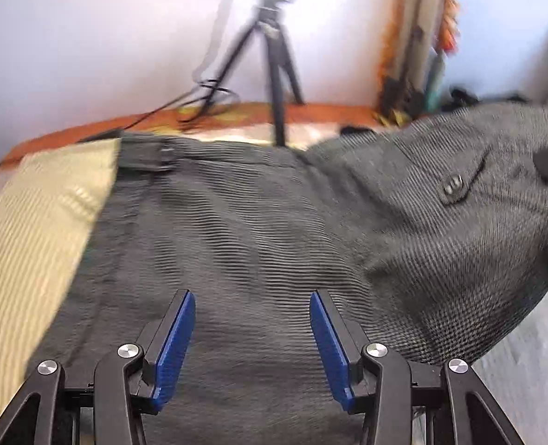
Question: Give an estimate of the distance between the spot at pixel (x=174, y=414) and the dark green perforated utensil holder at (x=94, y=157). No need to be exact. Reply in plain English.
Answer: I can't spot any dark green perforated utensil holder.

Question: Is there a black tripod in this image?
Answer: Yes.

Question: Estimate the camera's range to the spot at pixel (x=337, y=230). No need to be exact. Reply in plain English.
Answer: The spot at pixel (x=337, y=230) sits about 23 cm away.

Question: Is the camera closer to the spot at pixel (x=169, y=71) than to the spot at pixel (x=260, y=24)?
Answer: No.

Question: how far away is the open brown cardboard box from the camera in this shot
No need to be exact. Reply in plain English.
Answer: I can't see the open brown cardboard box here.

